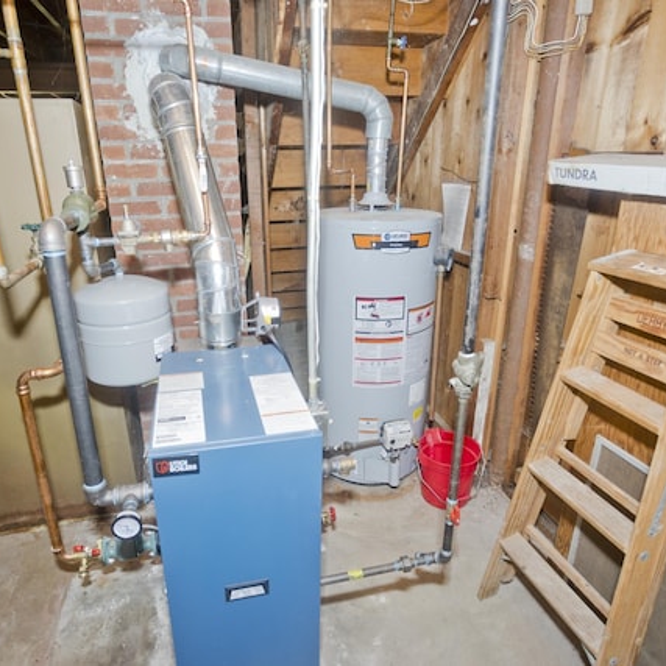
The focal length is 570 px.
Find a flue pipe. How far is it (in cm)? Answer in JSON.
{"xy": [200, 214], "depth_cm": 168.3}
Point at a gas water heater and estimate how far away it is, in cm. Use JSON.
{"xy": [378, 334], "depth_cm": 223.6}
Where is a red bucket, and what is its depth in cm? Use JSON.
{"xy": [443, 467], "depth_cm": 229.9}
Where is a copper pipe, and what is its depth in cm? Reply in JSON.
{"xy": [42, 462], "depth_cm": 175.7}
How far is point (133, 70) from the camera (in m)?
1.865
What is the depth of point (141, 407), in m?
2.210
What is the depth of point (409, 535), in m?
2.222
